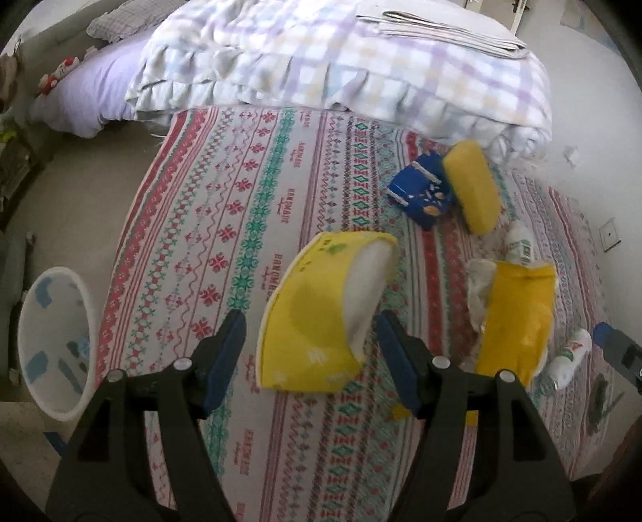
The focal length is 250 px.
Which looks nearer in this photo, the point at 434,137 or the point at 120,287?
the point at 120,287

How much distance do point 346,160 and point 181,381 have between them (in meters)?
0.251

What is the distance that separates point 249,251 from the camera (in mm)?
200

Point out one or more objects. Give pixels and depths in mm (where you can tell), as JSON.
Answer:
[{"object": "folded checked quilt", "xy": [321, 60], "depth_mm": 216}, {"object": "white bin", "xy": [56, 341]}, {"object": "patterned bedspread", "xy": [241, 209], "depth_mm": 218}, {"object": "blue box", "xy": [421, 193], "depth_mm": 211}, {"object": "yellow carton", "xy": [313, 317]}, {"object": "yellow sponge", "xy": [474, 189], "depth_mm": 186}]

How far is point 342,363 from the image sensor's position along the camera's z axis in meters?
0.115

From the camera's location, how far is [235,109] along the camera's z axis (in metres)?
0.272

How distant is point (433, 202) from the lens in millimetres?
208

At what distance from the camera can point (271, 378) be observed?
12.5 cm

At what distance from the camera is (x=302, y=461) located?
0.422 feet

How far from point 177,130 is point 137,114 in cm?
16.1

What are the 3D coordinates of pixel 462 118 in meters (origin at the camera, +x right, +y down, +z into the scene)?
(0.176, -0.156, 0.216)

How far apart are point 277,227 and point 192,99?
271mm

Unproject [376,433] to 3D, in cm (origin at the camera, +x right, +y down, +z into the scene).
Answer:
(4.8, 13.2, 14.0)

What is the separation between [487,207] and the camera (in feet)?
0.640

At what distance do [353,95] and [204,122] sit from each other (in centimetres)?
19.1

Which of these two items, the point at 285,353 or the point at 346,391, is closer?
the point at 285,353

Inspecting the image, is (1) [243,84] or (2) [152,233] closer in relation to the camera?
(2) [152,233]

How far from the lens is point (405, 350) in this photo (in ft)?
0.270
